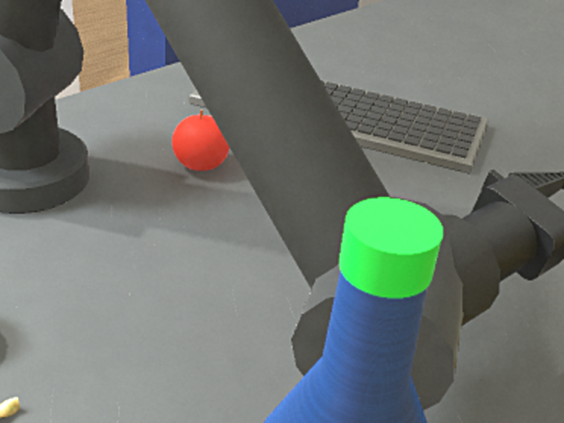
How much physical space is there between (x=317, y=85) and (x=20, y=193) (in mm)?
363

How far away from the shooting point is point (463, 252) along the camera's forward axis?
48.5 cm

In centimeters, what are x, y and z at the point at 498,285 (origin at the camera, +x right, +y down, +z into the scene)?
(14.3, 4.9, 50.0)

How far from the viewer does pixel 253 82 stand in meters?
0.473

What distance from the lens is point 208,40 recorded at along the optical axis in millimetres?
481

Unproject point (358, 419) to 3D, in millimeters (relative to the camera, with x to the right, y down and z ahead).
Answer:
(26, 71, 257)

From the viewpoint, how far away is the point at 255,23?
481mm

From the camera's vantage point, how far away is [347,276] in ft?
0.771

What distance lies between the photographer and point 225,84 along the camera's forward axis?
0.479m

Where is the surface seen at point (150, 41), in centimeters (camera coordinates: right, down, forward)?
(-28.6, -37.0, 165.7)

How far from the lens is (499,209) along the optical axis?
0.539 meters

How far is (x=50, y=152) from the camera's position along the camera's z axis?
2.458ft

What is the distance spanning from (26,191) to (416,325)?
0.560 m

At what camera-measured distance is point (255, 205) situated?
0.780 meters
